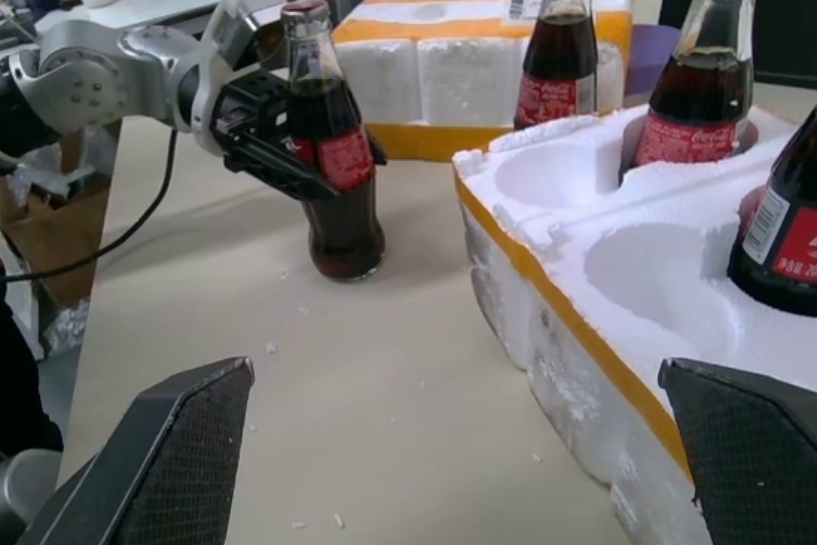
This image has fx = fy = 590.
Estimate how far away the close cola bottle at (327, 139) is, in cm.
36.2
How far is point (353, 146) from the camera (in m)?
0.363
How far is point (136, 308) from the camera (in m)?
0.444
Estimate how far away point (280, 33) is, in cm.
37.0
